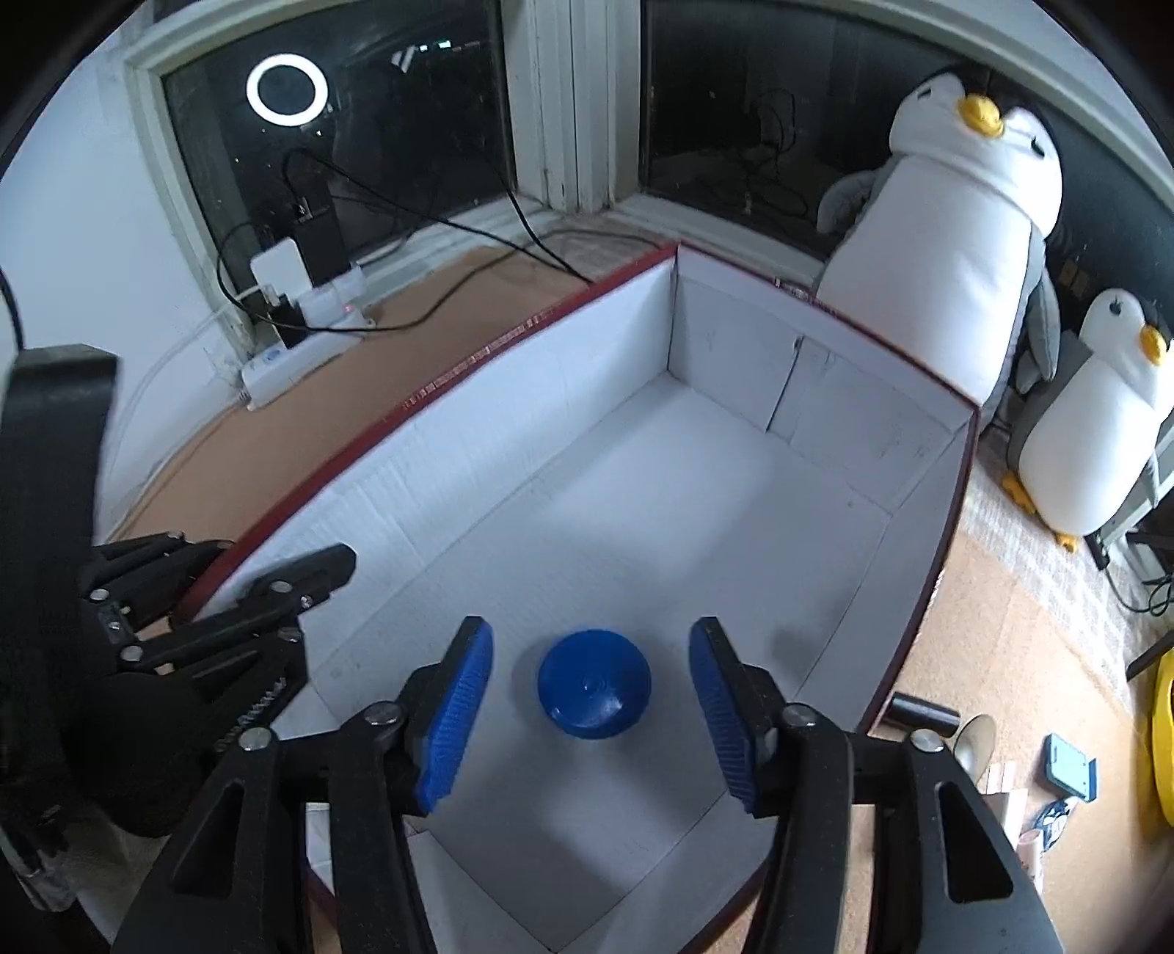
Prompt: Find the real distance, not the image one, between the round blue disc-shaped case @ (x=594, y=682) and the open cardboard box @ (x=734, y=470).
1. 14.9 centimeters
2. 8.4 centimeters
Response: 1

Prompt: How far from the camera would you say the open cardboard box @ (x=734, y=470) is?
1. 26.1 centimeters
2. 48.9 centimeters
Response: 1

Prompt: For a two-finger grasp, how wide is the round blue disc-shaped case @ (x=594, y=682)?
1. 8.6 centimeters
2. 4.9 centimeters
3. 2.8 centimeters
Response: 2

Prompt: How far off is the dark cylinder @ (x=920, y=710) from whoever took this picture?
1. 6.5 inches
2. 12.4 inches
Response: 1

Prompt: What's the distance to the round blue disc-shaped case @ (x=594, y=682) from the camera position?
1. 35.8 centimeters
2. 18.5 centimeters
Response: 2

